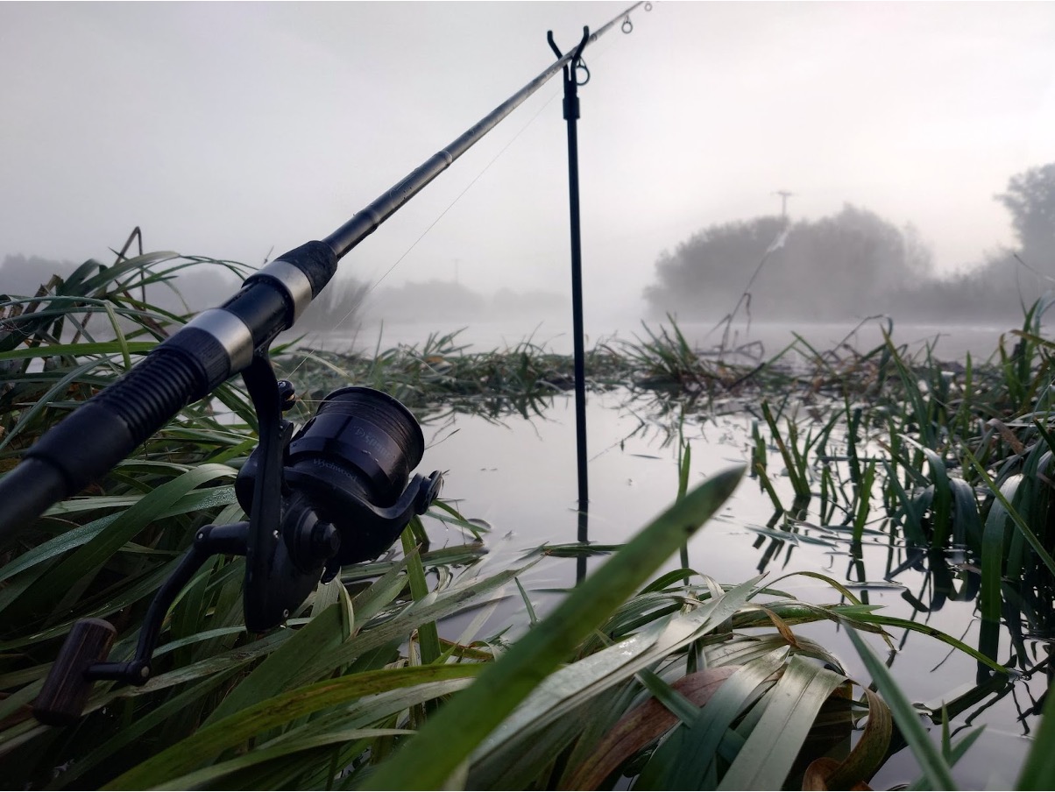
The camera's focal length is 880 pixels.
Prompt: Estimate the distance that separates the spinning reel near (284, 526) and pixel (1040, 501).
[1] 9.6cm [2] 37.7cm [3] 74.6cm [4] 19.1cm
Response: [2]

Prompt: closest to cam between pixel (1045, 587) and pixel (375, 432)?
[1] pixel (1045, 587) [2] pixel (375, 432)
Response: [2]

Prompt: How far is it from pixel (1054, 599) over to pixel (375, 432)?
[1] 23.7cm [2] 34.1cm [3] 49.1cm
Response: [2]

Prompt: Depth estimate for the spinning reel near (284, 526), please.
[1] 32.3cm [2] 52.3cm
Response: [1]

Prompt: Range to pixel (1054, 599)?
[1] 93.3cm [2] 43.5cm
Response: [2]

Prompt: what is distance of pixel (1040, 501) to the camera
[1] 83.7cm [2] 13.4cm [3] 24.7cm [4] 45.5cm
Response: [4]

